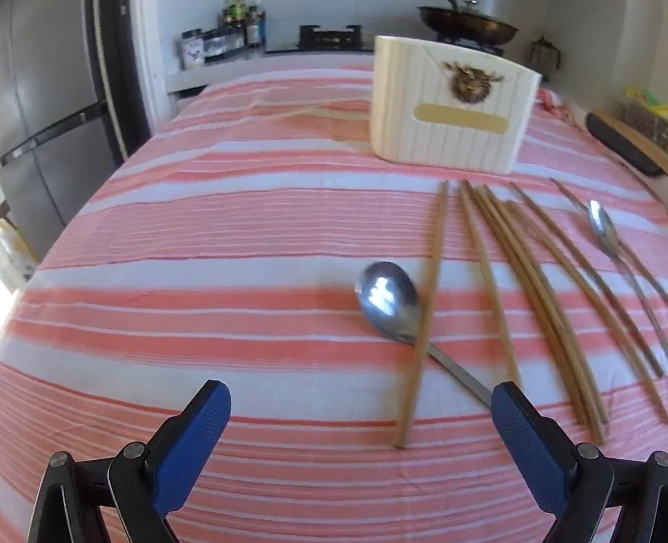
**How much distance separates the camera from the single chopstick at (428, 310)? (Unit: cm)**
17 cm

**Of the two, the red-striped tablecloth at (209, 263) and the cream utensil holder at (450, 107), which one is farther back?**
The cream utensil holder

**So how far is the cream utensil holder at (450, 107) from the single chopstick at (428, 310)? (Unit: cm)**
20 cm

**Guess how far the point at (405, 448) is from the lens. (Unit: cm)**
12 cm

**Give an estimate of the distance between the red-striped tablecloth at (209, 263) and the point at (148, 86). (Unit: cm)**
68 cm

